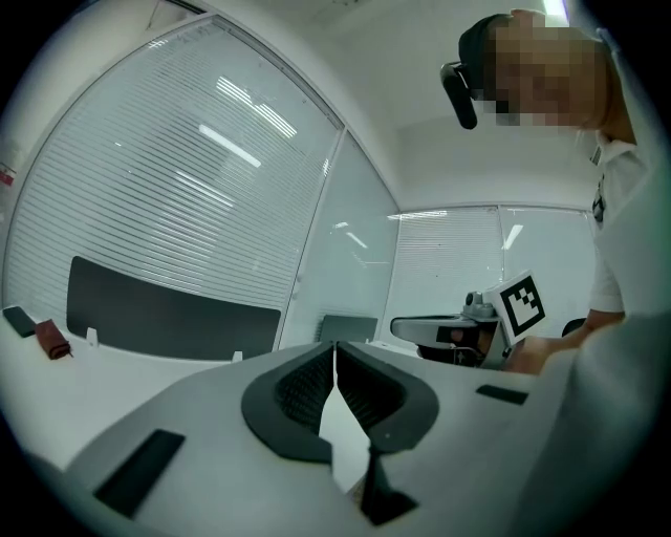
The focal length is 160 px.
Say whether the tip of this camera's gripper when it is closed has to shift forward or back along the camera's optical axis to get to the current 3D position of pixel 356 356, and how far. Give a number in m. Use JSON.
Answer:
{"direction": "back", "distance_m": 0.026}

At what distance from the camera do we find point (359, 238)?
1.214 meters

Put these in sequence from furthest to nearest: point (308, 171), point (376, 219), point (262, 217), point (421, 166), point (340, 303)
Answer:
point (421, 166)
point (376, 219)
point (340, 303)
point (308, 171)
point (262, 217)

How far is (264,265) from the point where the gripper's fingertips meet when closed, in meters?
0.632

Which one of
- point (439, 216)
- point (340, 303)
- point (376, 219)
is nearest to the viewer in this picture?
point (340, 303)

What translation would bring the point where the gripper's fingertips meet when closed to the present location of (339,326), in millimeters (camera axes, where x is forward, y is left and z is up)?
(927, -22, -361)

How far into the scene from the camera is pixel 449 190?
160.5 centimetres

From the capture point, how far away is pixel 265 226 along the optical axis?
0.650m

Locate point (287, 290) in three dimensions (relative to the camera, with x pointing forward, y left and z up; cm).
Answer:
(75.2, 23.0, -11.8)

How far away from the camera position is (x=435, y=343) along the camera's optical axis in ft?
0.471

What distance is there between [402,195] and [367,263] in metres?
1.328

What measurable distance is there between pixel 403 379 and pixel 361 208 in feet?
4.226

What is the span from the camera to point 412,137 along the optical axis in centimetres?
213.0

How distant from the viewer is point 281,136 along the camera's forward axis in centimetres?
65.6

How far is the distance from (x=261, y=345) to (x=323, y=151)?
1.143m

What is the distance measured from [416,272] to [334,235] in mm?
1131

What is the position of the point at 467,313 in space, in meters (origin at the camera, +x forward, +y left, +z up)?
(0.179, -0.185, -0.066)

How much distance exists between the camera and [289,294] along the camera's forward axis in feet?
2.494

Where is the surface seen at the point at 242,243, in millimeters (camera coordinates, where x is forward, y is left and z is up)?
(578, 367, 89)

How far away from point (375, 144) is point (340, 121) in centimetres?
62.5

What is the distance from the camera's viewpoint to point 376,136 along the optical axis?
145.5 cm

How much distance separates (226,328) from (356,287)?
0.923 metres

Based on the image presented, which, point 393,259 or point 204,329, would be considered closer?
point 204,329

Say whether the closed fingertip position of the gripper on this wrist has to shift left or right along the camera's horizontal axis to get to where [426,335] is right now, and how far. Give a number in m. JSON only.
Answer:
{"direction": "right", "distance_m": 0.091}

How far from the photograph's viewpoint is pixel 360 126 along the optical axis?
47.02 inches

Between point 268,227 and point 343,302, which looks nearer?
point 268,227

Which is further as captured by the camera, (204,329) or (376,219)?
(376,219)
